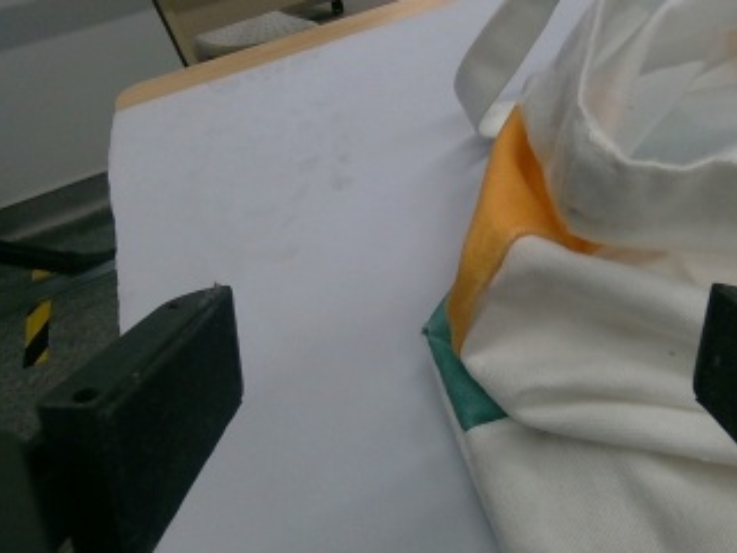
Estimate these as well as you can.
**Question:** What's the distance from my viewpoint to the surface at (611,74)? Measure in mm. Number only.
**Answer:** 177

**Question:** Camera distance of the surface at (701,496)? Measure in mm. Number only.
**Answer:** 121

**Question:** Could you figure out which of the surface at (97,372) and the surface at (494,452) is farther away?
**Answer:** surface at (494,452)

